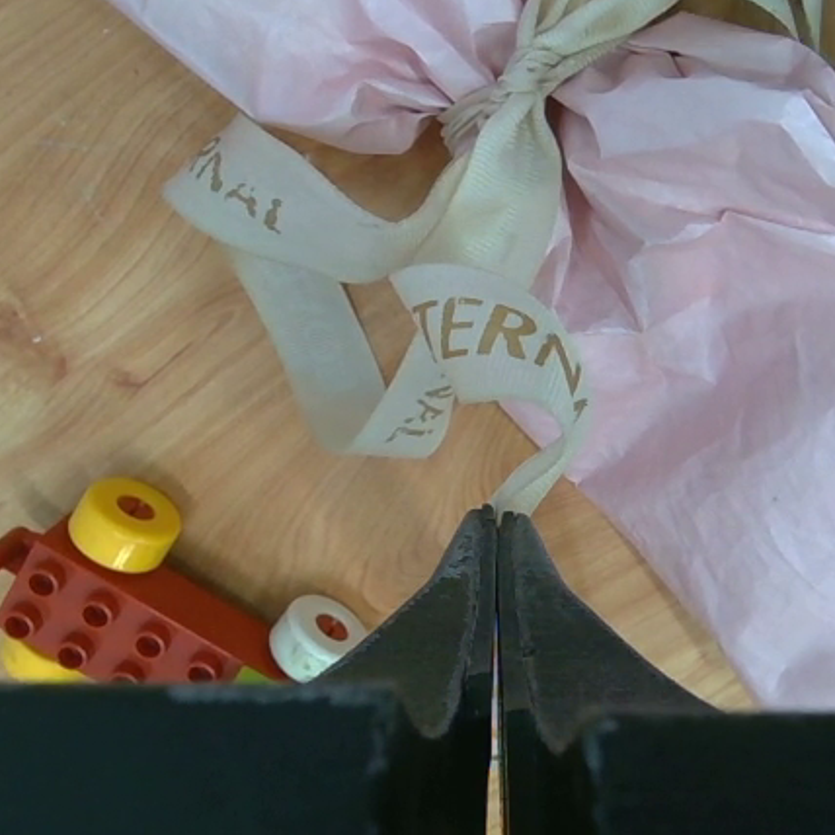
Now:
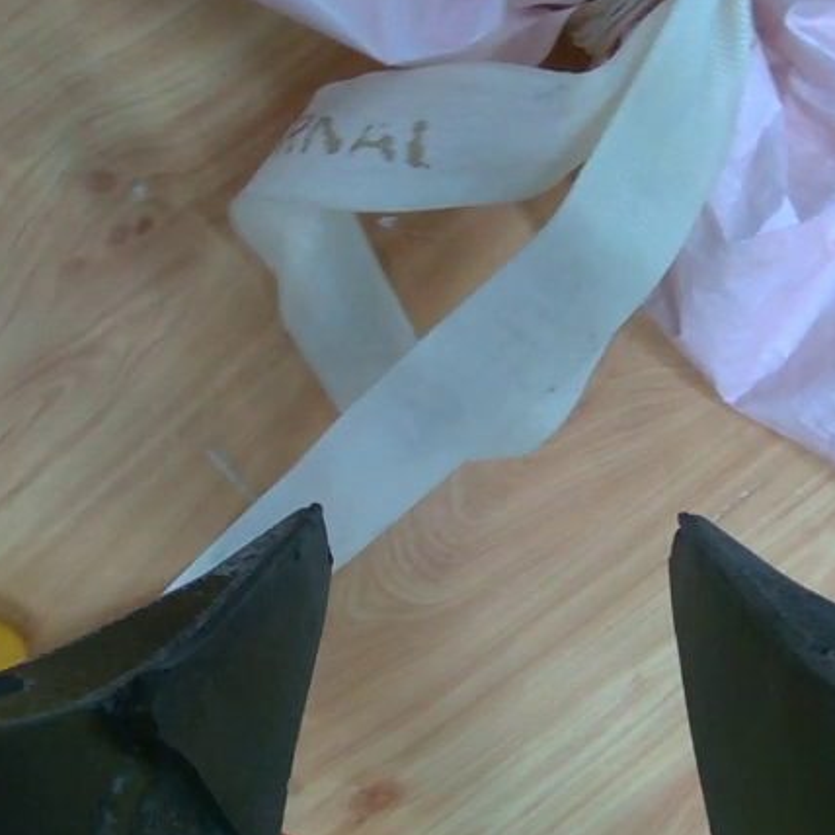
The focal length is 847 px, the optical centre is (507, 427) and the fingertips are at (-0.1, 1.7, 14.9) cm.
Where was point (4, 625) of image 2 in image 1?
[168, 500]
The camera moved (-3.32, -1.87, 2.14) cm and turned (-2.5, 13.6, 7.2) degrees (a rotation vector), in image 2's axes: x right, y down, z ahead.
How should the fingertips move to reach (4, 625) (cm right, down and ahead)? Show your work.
Match in image 1: (168, 500)
Lens distortion: small
Without the rotation = (168, 500) rotated by (2.5, -13.6, -7.2) degrees = (-81, 531)
Shift in y = 531 - 625 = -94 px
Pixels from centre = 531 - 427 = 104 px
Depth = (focal length * move down - pixels from centre * move ahead) / shift = (847 * (-1.87) - 104 * 2.14) / (-94) = (-1583.89 - 222.56) / (-94) = -1806.45 / (-94) = 19.2 cm
Right of the camera: about -11.6 cm
Down from the camera: about 4.5 cm
From the fingertips = (right, down, depth) - fingertips = (-11.6, 4.5, 19.2) - (-0.1, 1.7, 14.9) = (-11.5, 2.8, 4.3) cm
Would the fingertips close on that exact spot? no
